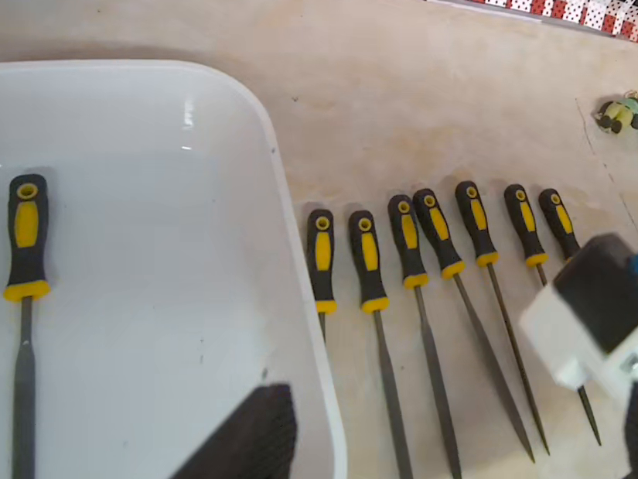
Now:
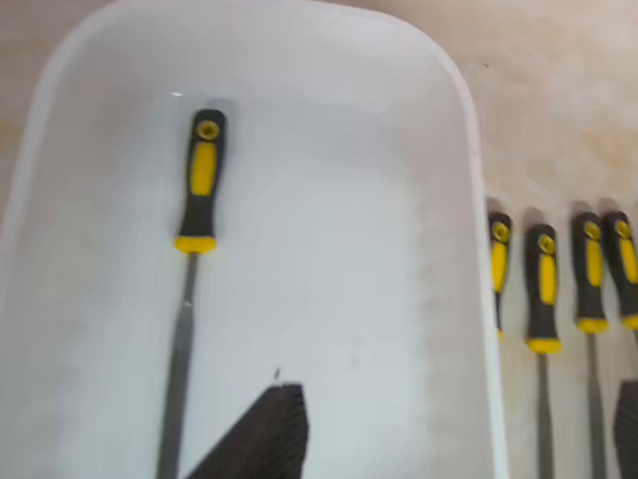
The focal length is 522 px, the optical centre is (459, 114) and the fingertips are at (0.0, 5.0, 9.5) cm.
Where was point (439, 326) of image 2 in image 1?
[272, 311]
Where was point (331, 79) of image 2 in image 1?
[144, 129]
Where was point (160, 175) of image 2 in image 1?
out of view
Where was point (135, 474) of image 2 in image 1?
out of view
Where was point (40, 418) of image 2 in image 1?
out of view
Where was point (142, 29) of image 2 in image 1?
out of view
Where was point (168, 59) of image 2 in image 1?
out of view
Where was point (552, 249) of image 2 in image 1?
[371, 227]
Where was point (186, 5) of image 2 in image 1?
out of view
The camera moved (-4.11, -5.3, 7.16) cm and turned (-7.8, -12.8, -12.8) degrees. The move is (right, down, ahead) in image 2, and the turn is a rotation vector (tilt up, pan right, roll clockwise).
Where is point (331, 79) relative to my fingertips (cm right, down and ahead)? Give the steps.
Match in image 1: (144, 129)
Lens distortion: small
Corrected for the turn = (144, 129) rotated by (7.8, 12.8, 12.8) degrees = (294, 8)
Parallax in y = 8 - 79 = -71 px
Pixels from centre = 8 - 114 = -106 px
Depth = (focal length · move down - pixels from centre · move ahead) / parallax = (522 · (-5.3) - (-106) · 7.16) / (-71) = (-2766.6 - (-758.96)) / (-71) = -2007.64 / (-71) = 28.3 cm
Right of the camera = (x - centre x) · depth / focal length = (331 - 459) · 28.3 / 522 = -6.9 cm
Down from the camera = (y - centre y) · depth / focal length = (79 - 114) · 28.3 / 522 = -1.9 cm
Offset = (right, down, depth) - fingertips = (-6.9, -1.9, 28.3) - (0.0, 5.0, 9.5) = (-6.9, -6.9, 18.8) cm
Between the fingers? no
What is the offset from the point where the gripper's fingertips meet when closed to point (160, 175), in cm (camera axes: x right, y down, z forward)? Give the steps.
Match in image 1: out of view, so can't triangulate
Depth ≈ 24.4 cm
Right of the camera ≈ -14.0 cm
Down from the camera ≈ 2.7 cm
Offset = (right, down, depth) - fingertips = (-14.0, 2.7, 24.4) - (0.0, 5.0, 9.5) = (-14.0, -2.3, 14.9) cm
Between the fingers? no
